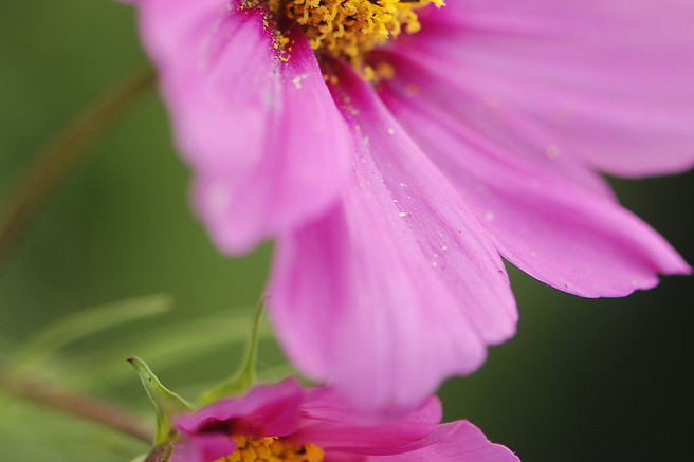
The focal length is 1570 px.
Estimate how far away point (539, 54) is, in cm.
15.1
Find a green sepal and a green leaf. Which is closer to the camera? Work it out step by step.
Green sepal: at (242, 370), depth ≈ 12.4 cm
Green leaf: at (89, 326), depth ≈ 14.7 cm
Compare the depths: 12.4 < 14.7
Closer: green sepal
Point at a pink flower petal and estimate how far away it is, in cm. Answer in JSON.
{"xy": [390, 273], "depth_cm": 11.4}
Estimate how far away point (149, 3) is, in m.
0.105
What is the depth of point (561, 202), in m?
0.136
